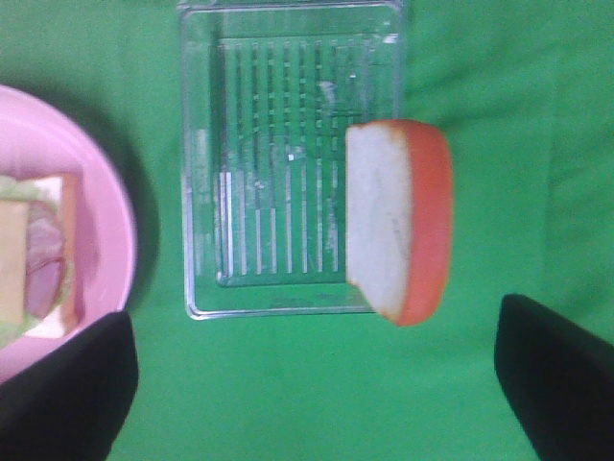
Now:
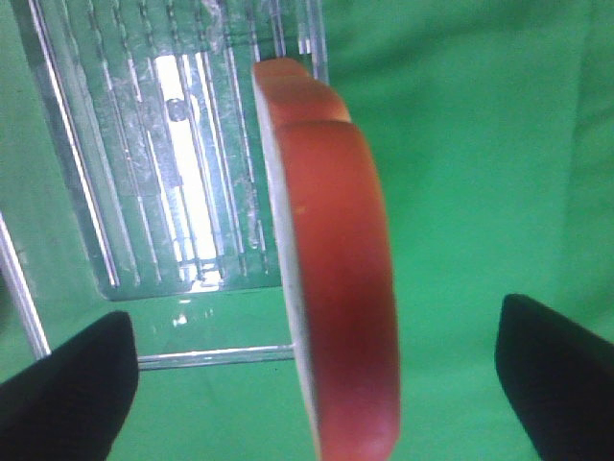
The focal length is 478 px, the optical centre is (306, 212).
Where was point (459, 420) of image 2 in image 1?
[471, 403]
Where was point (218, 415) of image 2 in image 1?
[287, 388]
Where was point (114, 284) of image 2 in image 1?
[228, 273]
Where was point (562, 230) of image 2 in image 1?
[543, 252]
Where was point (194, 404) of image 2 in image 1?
[270, 377]
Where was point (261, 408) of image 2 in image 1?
[321, 384]
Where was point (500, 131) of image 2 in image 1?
[500, 181]
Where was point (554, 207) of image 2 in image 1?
[537, 236]
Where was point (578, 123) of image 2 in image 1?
[550, 179]
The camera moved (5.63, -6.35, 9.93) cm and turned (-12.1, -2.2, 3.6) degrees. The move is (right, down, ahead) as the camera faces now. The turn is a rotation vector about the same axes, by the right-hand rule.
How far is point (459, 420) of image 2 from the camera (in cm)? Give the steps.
In image 1: (471, 403)
Lens distortion: small
Without the rotation = (471, 403) rotated by (12.1, 2.2, -3.6) degrees = (490, 285)
Shift in y = 285 - 420 = -135 px
Pixels from centre = 285 - 212 = 73 px
Depth = (focal length × move down - pixels from centre × move ahead) / shift = (478 × (-6.35) - 73 × 9.93) / (-135) = (-3035.3 - 724.89) / (-135) = -3760.19 / (-135) = 27.9 cm
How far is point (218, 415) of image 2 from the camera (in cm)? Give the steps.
In image 1: (287, 388)
Lens distortion: small
Without the rotation = (287, 388) rotated by (12.1, 2.2, -3.6) degrees = (313, 280)
Shift in y = 280 - 415 = -135 px
Pixels from centre = 280 - 212 = 68 px
Depth = (focal length × move down - pixels from centre × move ahead) / shift = (478 × (-6.35) - 68 × 9.93) / (-135) = (-3035.3 - 675.24) / (-135) = -3710.54 / (-135) = 27.5 cm
